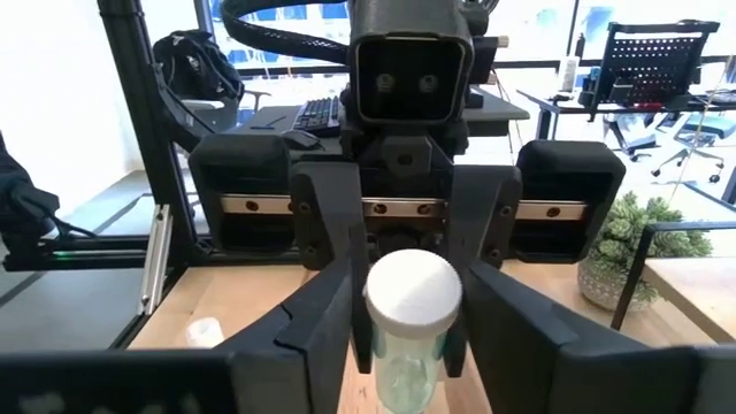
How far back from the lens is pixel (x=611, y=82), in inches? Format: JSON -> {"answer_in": 75.1}
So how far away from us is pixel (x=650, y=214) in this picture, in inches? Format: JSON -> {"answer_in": 16.8}
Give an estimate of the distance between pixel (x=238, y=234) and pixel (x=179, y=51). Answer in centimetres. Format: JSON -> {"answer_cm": 253.2}
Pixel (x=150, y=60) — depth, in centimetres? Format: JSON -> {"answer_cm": 46.1}
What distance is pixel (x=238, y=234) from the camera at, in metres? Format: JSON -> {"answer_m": 0.187}
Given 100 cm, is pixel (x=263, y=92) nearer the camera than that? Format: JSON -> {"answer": false}
